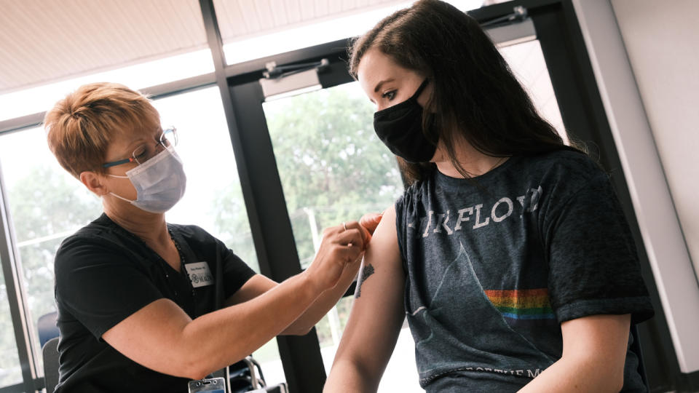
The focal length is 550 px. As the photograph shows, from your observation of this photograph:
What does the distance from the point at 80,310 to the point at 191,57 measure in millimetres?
2490

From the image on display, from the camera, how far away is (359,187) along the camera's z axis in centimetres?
326

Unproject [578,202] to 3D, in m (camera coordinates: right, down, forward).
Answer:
(0.43, 0.01, 1.03)

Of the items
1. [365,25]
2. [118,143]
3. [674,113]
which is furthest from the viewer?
[365,25]

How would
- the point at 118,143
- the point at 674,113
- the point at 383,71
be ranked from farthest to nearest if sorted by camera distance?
the point at 674,113
the point at 118,143
the point at 383,71

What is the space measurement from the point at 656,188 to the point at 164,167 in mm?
2730

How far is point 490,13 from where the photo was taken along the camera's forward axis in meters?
3.32

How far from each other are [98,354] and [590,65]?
302cm

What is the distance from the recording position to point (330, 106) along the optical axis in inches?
129

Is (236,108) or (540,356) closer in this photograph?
(540,356)

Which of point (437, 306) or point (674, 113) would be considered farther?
point (674, 113)

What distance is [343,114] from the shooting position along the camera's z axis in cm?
328

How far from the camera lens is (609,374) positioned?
0.94m

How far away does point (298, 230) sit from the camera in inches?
126

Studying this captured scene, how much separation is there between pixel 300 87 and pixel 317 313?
1.69m

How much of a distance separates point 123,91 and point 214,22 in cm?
173

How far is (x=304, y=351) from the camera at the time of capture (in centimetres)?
308

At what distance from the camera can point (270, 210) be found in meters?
3.17

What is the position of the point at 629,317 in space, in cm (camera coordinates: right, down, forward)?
(50, 22, 98)

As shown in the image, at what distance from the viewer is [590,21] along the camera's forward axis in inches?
128

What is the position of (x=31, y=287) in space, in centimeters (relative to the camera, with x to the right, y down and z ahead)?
(-205, 59, 355)

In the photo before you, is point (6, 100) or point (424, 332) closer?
point (424, 332)

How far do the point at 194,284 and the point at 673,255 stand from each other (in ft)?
8.83
